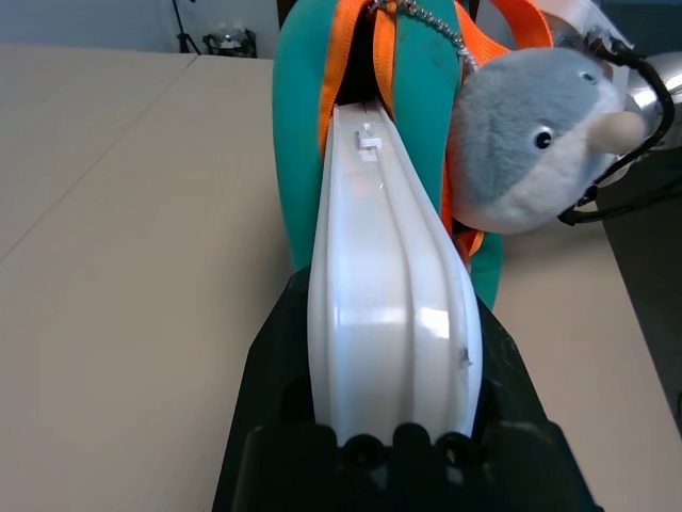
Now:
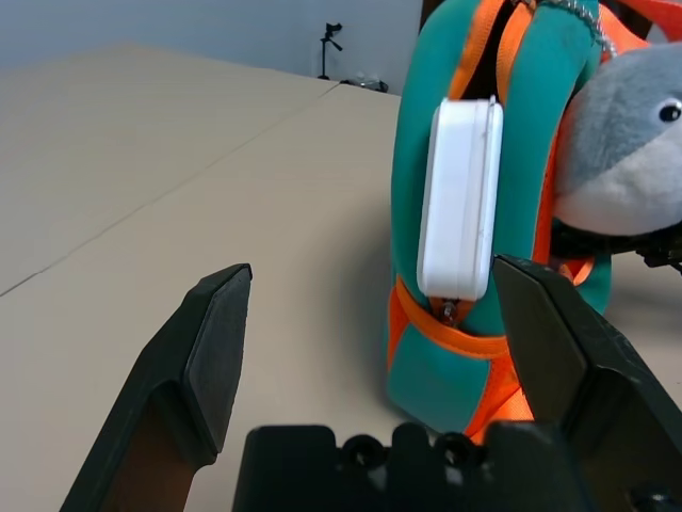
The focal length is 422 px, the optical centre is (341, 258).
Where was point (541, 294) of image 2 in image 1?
on the gripper
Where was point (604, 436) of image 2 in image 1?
on the gripper
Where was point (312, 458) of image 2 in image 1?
on the gripper
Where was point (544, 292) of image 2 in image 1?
on the gripper
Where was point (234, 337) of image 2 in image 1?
on the gripper
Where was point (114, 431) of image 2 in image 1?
on the gripper
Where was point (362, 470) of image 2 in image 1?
on the gripper
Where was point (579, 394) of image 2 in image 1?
on the gripper
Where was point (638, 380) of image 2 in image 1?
on the gripper
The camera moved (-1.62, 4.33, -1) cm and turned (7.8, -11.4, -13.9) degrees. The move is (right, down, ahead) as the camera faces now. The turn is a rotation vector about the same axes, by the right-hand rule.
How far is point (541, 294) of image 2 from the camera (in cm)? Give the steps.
Match in image 1: it moves with the camera, so can't triangulate
Depth by eye ~ 9.3 cm
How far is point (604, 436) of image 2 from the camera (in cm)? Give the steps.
Match in image 1: it moves with the camera, so can't triangulate
Depth by eye ~ 7.5 cm
